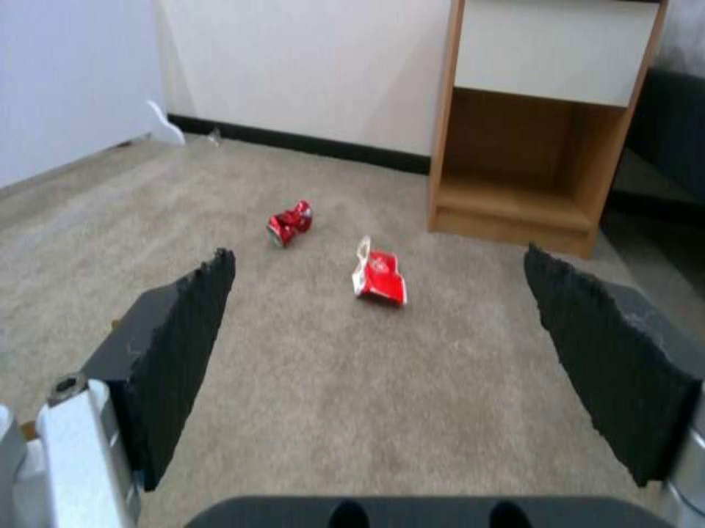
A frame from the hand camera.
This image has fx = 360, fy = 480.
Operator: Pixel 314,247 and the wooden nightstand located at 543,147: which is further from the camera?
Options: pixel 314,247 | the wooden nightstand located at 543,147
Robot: the wooden nightstand located at 543,147
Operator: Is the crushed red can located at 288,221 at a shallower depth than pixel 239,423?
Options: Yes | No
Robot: No
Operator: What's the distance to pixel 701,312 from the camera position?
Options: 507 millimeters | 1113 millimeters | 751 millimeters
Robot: 751 millimeters
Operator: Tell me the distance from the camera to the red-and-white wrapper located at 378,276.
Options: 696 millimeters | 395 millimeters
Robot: 696 millimeters
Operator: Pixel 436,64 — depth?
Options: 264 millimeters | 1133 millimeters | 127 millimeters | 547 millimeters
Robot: 1133 millimeters
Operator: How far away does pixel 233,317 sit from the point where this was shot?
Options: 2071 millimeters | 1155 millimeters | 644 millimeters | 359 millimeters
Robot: 644 millimeters
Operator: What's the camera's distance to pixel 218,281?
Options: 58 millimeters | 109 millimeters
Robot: 109 millimeters
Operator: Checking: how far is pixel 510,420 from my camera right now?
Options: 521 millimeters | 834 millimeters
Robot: 521 millimeters
